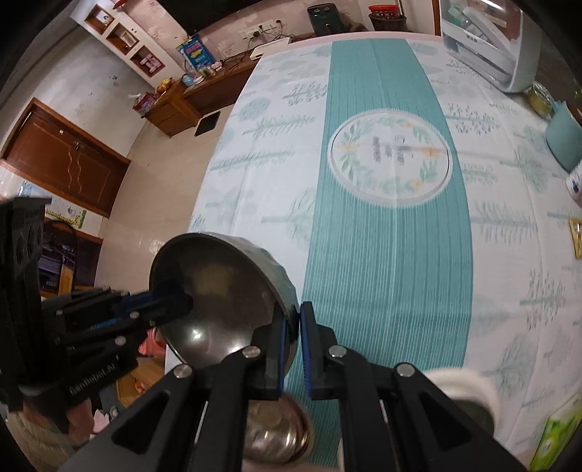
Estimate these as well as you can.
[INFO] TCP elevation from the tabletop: 0.16 m
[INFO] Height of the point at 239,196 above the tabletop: 0.00 m
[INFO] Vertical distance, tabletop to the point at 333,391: 0.21 m
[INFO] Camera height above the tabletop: 0.29 m
